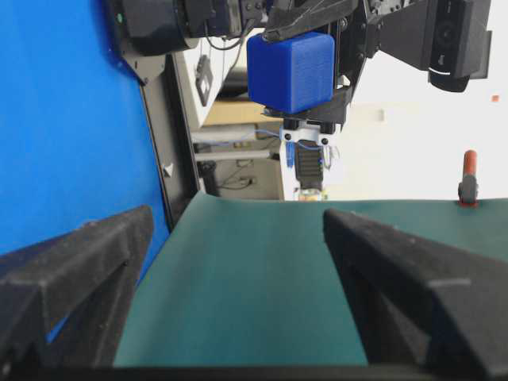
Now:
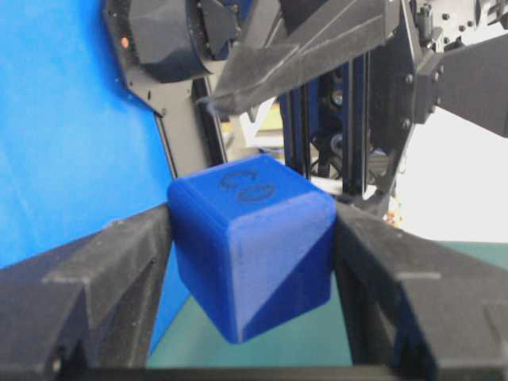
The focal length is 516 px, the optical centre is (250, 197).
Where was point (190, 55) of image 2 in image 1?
[174, 31]
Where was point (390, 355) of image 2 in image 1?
on the gripper
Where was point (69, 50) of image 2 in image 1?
[79, 19]
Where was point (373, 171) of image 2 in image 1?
[340, 90]
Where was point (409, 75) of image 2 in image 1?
[363, 24]
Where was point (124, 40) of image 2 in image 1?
[118, 15]
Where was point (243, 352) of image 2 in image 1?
[214, 284]
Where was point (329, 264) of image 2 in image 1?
on the gripper
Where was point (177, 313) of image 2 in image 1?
[153, 258]
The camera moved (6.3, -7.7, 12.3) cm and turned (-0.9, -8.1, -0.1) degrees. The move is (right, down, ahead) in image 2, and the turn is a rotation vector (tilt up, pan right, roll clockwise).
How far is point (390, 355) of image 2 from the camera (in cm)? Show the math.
In image 1: it moves with the camera, so can't triangulate
Depth ≈ 11.1 cm
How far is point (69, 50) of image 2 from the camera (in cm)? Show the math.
In image 1: (79, 19)
Lens distortion: small
Without the rotation = (79, 19) rotated by (0.9, 8.1, 0.1) degrees = (156, 16)
Disparity in x = 156 - 69 = 87 px
Pixels from centre = 156 - 250 = -94 px
Depth = (focal length · move right - pixels from centre · move ahead) / disparity = (516 · 6.3 - (-94) · 12.3) / 87 = (3250.8 - (-1156.2)) / 87 = 4407 / 87 = 50.7 cm
